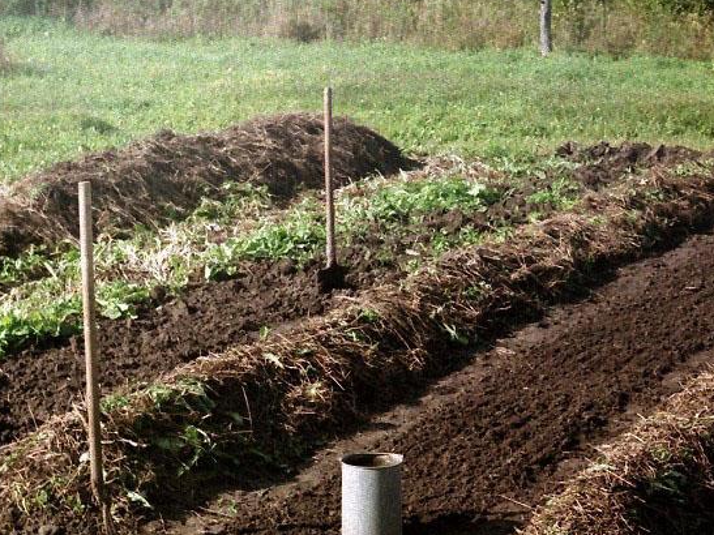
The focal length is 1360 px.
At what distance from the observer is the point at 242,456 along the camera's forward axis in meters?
6.15

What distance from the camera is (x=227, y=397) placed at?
21.2 ft

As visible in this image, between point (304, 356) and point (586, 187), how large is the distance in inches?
190

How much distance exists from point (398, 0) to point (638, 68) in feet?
19.3

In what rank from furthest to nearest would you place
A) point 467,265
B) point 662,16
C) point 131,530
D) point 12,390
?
point 662,16
point 467,265
point 12,390
point 131,530

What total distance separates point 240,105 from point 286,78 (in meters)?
1.99

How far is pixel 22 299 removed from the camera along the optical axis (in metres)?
8.28

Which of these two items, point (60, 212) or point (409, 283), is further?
point (60, 212)

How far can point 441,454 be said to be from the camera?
6.15 metres

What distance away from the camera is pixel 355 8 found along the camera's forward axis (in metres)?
23.5

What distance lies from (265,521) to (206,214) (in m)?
5.16

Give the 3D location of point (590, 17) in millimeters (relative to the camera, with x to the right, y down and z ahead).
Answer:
(3903, -4175, 22693)

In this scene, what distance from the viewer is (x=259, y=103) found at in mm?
16359

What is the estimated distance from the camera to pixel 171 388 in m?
6.27

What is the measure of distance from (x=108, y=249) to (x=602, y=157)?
526 cm

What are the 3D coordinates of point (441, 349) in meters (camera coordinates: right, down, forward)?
(0.47, 0.45, 7.50)

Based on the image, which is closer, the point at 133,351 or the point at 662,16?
the point at 133,351

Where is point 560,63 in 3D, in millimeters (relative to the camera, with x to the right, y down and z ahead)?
(2980, -2989, 19880)

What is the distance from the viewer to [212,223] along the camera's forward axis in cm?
1006

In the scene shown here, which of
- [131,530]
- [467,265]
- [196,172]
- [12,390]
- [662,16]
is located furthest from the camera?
[662,16]

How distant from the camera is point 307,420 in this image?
6.48m

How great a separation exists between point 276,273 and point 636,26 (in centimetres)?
1534
